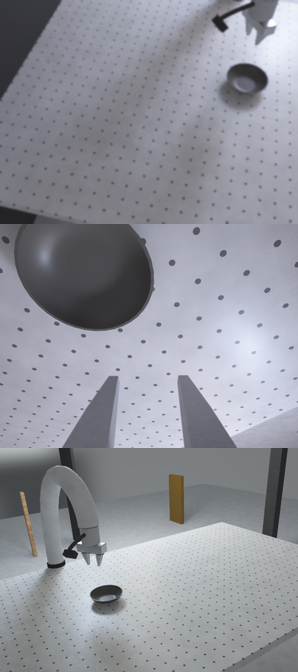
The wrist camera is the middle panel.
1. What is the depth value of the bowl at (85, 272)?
22.3 centimetres
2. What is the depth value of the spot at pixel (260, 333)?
28.6 centimetres
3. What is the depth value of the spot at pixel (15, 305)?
25.4 centimetres
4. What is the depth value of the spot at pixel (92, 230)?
19.4 centimetres
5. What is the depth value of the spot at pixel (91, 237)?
19.9 centimetres
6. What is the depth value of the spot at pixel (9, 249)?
21.0 centimetres
